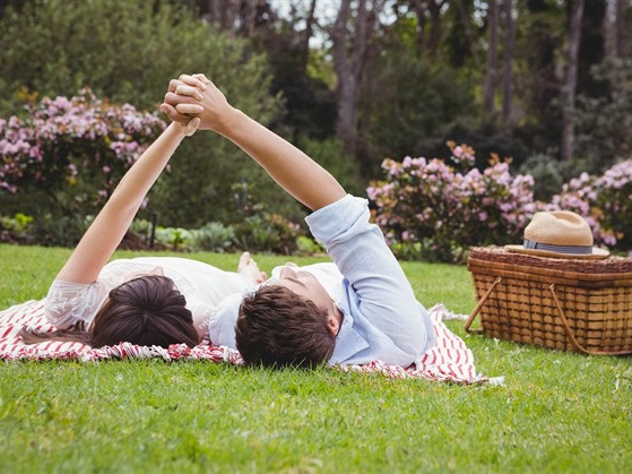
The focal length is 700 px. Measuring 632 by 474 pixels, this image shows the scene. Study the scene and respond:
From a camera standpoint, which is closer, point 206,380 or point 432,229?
point 206,380

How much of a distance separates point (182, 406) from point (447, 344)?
7.08 feet

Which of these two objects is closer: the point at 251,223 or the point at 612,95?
the point at 251,223

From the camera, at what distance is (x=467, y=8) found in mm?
30640

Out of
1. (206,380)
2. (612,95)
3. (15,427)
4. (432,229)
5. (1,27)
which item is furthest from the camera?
(612,95)

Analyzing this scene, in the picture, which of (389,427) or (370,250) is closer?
(389,427)

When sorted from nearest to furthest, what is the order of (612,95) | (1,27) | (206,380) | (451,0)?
(206,380), (1,27), (612,95), (451,0)

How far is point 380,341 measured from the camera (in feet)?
11.5

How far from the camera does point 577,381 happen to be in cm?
360

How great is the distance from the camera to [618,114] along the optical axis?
60.3 feet

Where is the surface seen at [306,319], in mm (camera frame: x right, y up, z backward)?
(-42, -387, -3284)

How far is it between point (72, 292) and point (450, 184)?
775 cm

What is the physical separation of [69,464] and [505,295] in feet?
11.6

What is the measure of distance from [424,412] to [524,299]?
2.20 meters

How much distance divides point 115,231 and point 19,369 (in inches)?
34.0

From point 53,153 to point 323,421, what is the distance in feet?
27.2

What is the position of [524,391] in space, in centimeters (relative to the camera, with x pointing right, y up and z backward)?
(96, -72, -323)

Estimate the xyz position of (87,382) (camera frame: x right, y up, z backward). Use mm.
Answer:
(-929, -593, -2861)

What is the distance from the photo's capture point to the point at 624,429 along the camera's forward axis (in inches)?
107

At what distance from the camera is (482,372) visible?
12.4 ft

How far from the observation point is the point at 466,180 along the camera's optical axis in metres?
10.5

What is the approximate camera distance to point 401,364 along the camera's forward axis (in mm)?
3643

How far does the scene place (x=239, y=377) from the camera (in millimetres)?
3135
